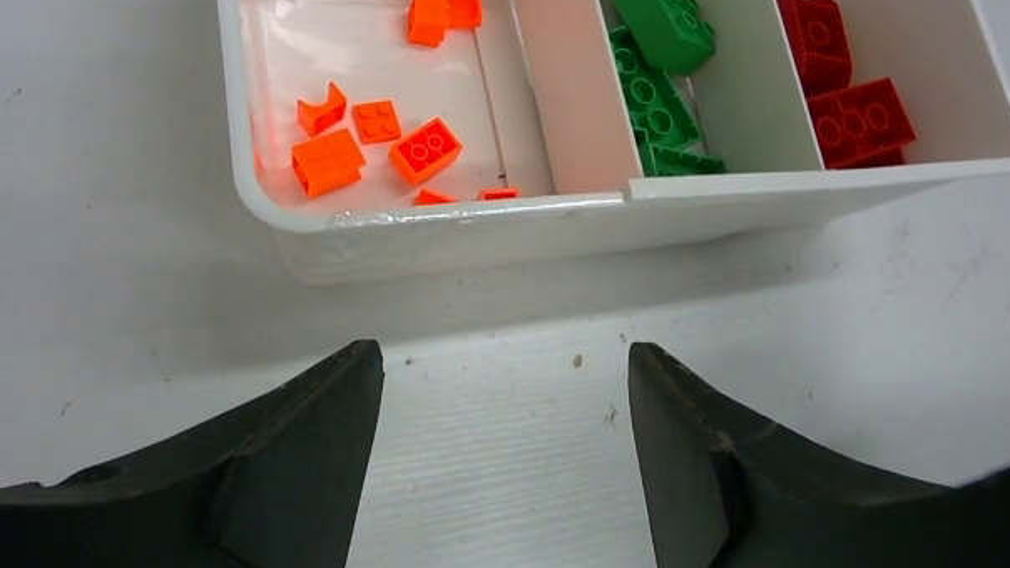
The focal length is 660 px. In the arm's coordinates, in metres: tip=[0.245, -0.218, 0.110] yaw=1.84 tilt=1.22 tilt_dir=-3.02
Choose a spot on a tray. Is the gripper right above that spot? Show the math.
Tray: at (435, 234)
Going straight down, the gripper lands at: (420, 408)
Gap right in the image ≈ -0.013 m, after correcting for the viewing angle (in raw pixels, the point is right of the landing spot)
Gap up in the image ≈ 0.041 m
Image right, in the arm's axes = (cos(yaw), sin(yaw)) = (cos(1.84), sin(1.84)) = (-0.266, 0.964)
Image up, in the arm's axes = (-sin(yaw), cos(yaw)) = (-0.964, -0.266)
Move = gap right × image right + gap up × image up = -0.013 × (-0.266, 0.964) + 0.041 × (-0.964, -0.266) = (-0.036, -0.023) m
New position = tip + move = (0.245, -0.218) + (-0.036, -0.023) = (0.209, -0.241) m
Distance to move = √((-0.036)² + (-0.023)²) = 0.043 m
Lined up (within 0.02 m)? 0.043 ≥ 0.02, so no
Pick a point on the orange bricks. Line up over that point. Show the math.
Orange bricks: at (377, 121)
Going straight down, the gripper lands at: (420, 408)
Gap right in the image ≈ -0.025 m
Gap up in the image ≈ 0.112 m
Image right, in the arm's axes = (cos(yaw), sin(yaw)) = (cos(1.84), sin(1.84)) = (-0.266, 0.964)
Image up, in the arm's axes = (-sin(yaw), cos(yaw)) = (-0.964, -0.266)
Move = gap right × image right + gap up × image up = -0.025 × (-0.266, 0.964) + 0.112 × (-0.964, -0.266) = (-0.101, -0.054) m
New position = tip + move = (0.245, -0.218) + (-0.101, -0.054) = (0.144, -0.272) m
Distance to move = √((-0.101)² + (-0.054)²) = 0.115 m
Lined up before moving (within 0.02 m)? 0.115 ≥ 0.02, so no
